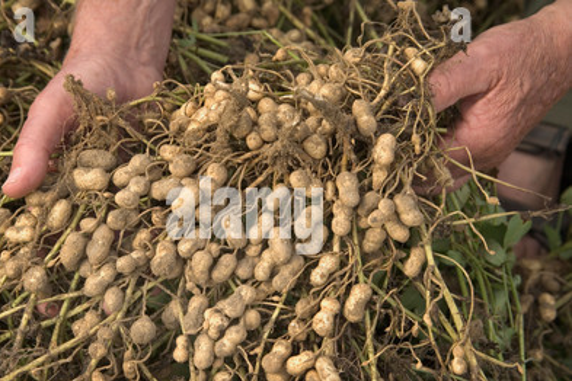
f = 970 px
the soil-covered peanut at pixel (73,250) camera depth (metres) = 0.558
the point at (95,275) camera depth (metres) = 0.556
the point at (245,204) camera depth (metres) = 0.559
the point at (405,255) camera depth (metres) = 0.566
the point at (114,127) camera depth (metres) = 0.594
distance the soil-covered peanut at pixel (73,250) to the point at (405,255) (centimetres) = 19.2
